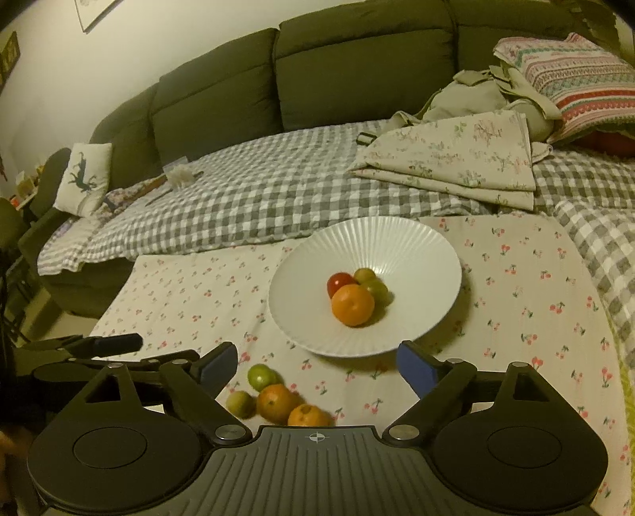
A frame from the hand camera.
**what is distance of the spot at pixel (x=322, y=53) to the camera
I need it in m.**
0.73 metres

**Which one's nearer, the spot at pixel (x=477, y=316) or the spot at pixel (x=422, y=367)?**
the spot at pixel (x=422, y=367)

**What's the as-the-crow-flies distance from the spot at pixel (x=422, y=367) to the spot at pixel (x=391, y=141)? I need it in m.**
0.52 metres

**Checking: how far is the spot at pixel (x=72, y=230) from the spot at pixel (x=477, y=316)? I need it in m.**
1.50 metres

**The spot at pixel (x=323, y=245) is it farther from camera than the spot at pixel (x=72, y=230)?**
no

**How long would a straight line from the spot at pixel (x=322, y=53) to the spot at pixel (x=323, y=245) be? I need it in m.**
0.73 metres

